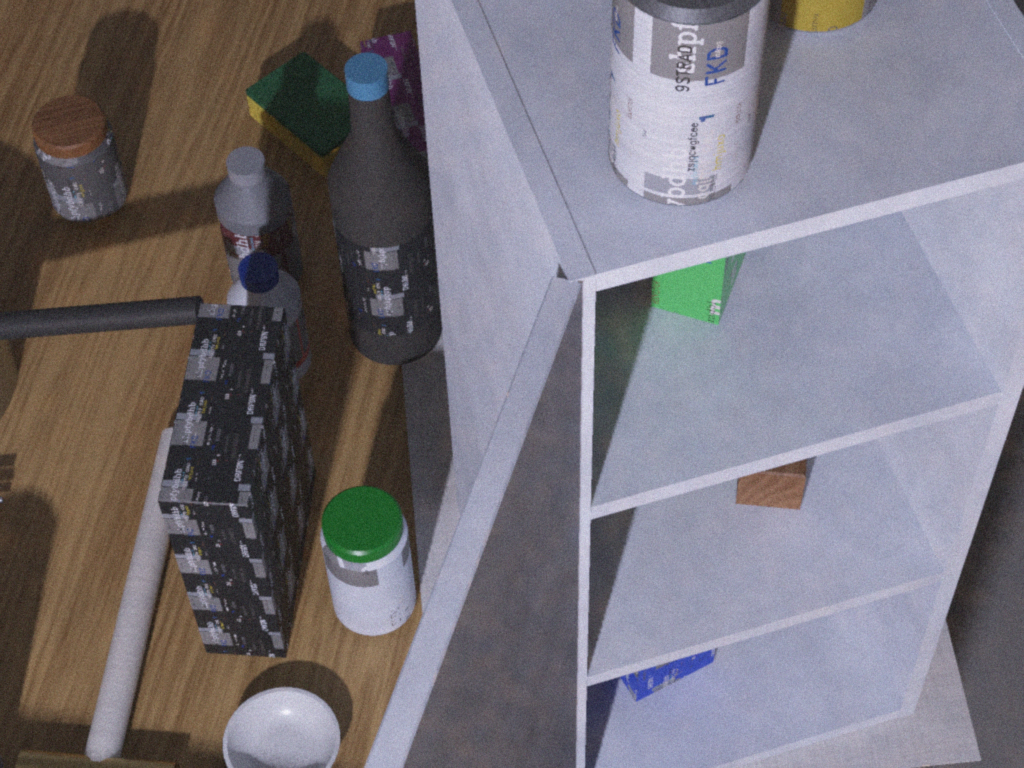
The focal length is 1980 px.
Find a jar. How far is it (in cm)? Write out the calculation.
Pixel: (79, 158)
Opposite edges: (60, 97), (99, 219)
Apparent size = sqrt((99 - 60)^2 + (219 - 97)^2) = 128 px
Real size ≈ 10.8 cm
Depth = focal length * real size / apparent size = 1980 * 10.8 / 128 = 167.1 cm
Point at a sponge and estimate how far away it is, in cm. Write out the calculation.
Pixel: (303, 109)
Opposite edges: (280, 140), (334, 75)
Apparent size = sqrt((334 - 280)^2 + (140 - 75)^2) = 85 px
Real size ≈ 7.6 cm
Depth = focal length * real size / apparent size = 1980 * 7.6 / 85 = 177.0 cm
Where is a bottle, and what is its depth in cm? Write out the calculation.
Pixel: (256, 213)
Opposite edges: (219, 224), (293, 210)
Apparent size = sqrt((293 - 219)^2 + (224 - 210)^2) = 75 px
Real size ≈ 6.0 cm
Depth = focal length * real size / apparent size = 1980 * 6.0 / 75 = 158.4 cm
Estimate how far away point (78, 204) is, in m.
1.659
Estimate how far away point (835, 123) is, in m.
0.922
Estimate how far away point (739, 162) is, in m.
0.882
